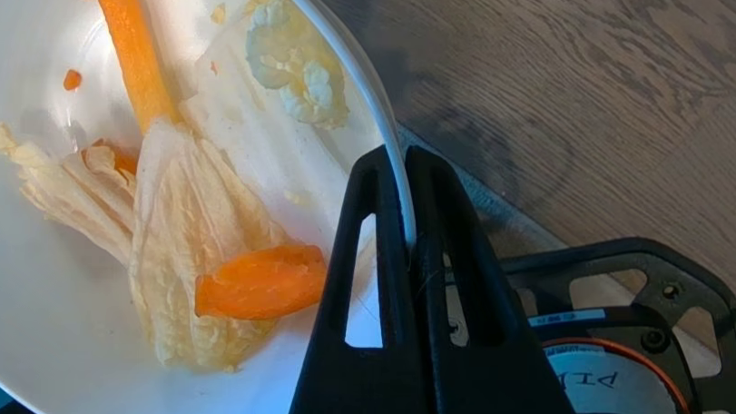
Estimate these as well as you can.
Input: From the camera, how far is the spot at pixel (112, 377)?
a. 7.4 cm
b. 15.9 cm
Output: b.
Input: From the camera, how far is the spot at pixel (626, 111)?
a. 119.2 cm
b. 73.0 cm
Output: b.
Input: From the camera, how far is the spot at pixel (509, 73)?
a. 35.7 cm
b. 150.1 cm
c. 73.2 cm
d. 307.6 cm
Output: c.
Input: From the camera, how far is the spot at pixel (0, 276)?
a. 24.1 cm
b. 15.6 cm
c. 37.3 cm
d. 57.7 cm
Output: b.
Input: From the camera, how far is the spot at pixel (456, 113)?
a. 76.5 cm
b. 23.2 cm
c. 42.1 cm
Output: a.
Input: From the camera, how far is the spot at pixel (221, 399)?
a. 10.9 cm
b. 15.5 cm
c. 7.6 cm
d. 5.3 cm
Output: b.
